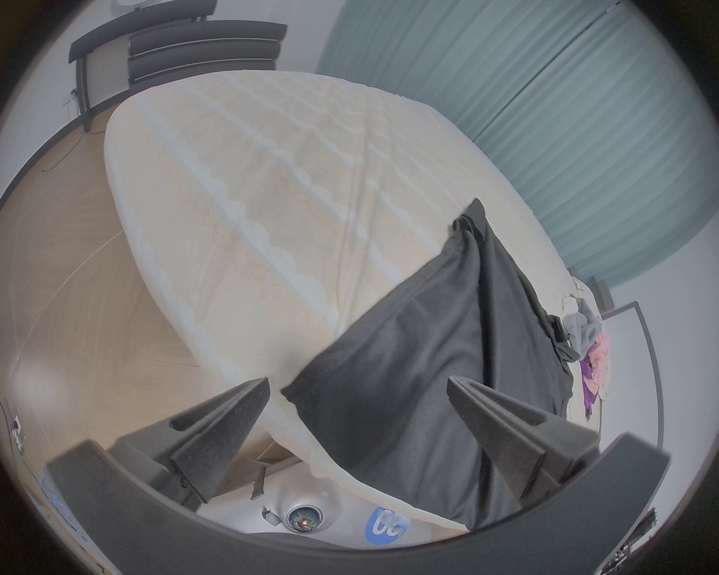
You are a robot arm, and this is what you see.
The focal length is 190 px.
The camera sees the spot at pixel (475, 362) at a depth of 166mm.
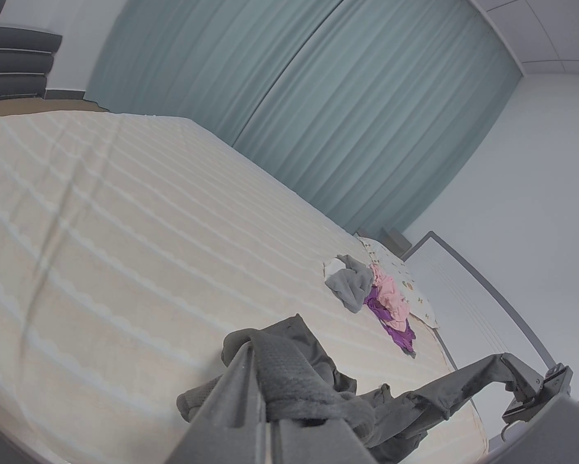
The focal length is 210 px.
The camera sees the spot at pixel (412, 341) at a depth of 788mm.
